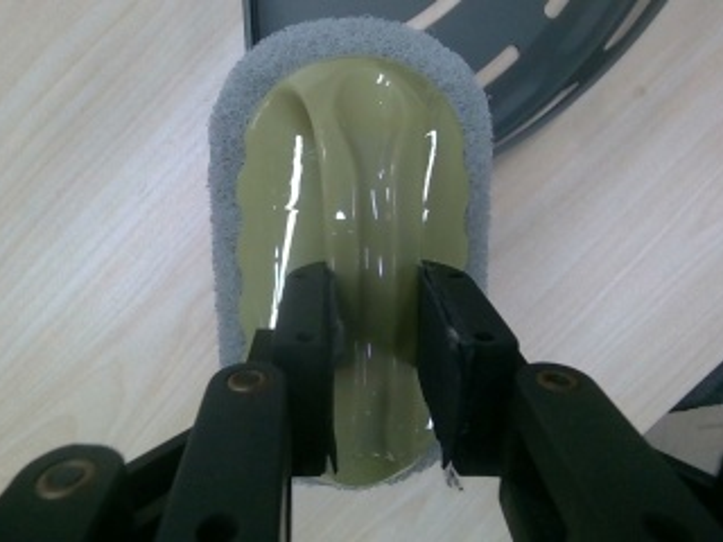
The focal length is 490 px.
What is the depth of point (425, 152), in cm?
11.0
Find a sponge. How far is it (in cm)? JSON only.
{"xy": [319, 41], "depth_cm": 11.8}
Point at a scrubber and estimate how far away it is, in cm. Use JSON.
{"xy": [349, 175], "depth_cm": 9.9}
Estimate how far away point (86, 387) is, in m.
0.265
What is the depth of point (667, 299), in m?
0.275
